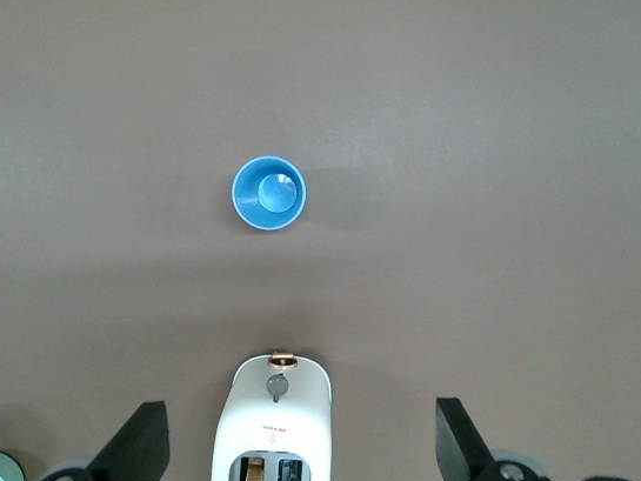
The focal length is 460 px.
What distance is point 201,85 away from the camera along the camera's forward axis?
1.991 feet

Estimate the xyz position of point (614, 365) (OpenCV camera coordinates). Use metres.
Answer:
(0.425, 0.180, 0.640)

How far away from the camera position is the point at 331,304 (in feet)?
2.09

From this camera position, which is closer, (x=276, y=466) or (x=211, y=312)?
(x=276, y=466)

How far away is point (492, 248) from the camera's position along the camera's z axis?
62.4cm

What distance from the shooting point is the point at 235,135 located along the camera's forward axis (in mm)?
614

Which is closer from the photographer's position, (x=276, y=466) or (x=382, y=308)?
(x=276, y=466)

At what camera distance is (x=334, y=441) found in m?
0.66

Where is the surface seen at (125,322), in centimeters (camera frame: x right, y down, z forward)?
(-27.4, 11.6, 64.5)

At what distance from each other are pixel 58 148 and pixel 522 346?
69.9cm

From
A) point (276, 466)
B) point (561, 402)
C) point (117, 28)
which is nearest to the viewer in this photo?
point (276, 466)

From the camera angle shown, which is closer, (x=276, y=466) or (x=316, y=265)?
(x=276, y=466)

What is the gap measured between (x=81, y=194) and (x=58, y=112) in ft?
0.37

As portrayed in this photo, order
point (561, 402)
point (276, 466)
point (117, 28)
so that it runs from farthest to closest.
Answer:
point (561, 402) → point (117, 28) → point (276, 466)

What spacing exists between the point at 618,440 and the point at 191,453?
628 millimetres

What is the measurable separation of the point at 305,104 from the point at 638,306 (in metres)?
0.55

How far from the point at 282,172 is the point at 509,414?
475 mm

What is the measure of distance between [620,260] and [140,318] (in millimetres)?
679

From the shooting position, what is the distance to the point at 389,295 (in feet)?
2.08

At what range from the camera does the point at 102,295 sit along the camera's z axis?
0.64 m

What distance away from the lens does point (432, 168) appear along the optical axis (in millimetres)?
614

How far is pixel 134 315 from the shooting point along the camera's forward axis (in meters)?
0.64

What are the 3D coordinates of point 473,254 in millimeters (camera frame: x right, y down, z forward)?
(212, 20, 626)
